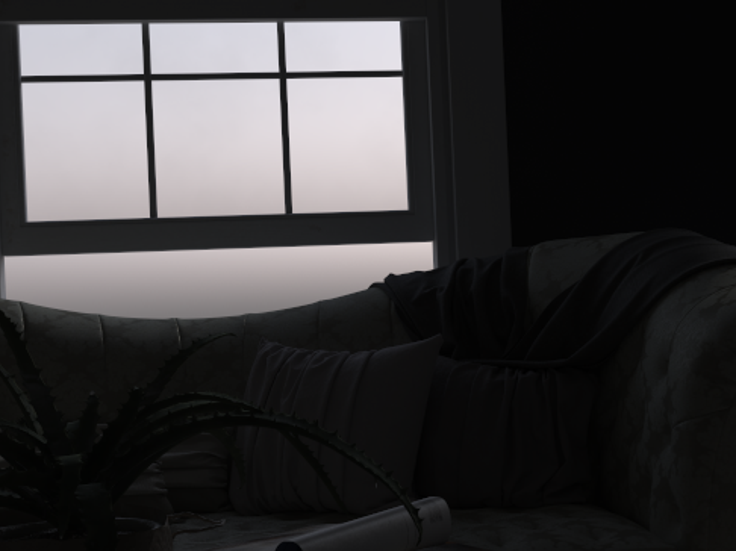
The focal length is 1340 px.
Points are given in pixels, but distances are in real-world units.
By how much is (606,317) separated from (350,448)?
2369 mm

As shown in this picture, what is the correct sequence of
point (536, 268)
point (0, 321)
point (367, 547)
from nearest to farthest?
point (0, 321) → point (367, 547) → point (536, 268)

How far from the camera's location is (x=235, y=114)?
14.3 ft

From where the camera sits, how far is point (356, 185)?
4.40 meters

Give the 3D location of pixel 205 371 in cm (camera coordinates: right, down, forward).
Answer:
(-44, 26, 368)

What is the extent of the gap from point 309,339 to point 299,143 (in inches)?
35.1

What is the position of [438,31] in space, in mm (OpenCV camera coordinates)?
(229, -789, 4361)

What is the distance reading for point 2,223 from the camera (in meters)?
4.25

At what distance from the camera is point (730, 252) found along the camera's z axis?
10.6 feet

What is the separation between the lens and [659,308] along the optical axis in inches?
126

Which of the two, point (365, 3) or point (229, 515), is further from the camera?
point (365, 3)

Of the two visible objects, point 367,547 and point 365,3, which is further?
point 365,3

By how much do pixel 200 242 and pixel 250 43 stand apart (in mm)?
667

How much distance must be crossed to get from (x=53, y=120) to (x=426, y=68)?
1.20 meters

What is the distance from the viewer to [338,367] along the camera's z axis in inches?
134

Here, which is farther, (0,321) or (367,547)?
(367,547)

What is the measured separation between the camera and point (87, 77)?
432 centimetres

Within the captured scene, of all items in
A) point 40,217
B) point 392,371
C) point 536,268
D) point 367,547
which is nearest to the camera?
point 367,547

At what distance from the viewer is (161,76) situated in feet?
14.3

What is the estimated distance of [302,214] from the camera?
14.3ft

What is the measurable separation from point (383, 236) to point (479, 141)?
0.44 metres

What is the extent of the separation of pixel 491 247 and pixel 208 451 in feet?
4.22

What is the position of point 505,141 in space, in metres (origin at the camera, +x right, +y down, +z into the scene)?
(0.44, -0.43, 4.34)
